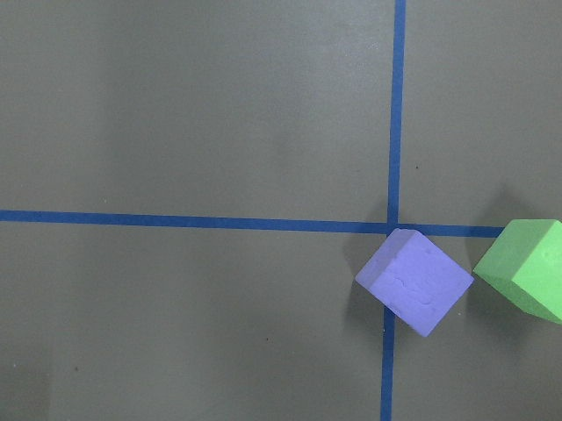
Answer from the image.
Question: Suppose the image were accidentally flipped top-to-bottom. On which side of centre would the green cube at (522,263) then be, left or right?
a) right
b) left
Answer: a

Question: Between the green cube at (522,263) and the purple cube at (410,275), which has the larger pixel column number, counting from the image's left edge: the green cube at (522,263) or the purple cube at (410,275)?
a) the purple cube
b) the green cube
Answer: b

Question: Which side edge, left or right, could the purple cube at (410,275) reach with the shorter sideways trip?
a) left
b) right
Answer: b

